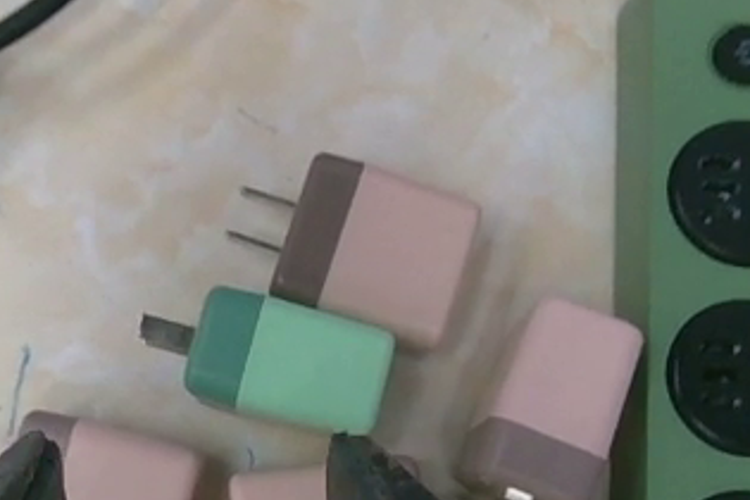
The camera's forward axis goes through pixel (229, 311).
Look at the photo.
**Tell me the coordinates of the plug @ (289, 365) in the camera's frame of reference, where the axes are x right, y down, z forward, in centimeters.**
(1.4, 1.2, 23.6)

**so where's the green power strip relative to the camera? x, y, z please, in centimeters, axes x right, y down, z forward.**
(12.0, -2.1, 24.6)

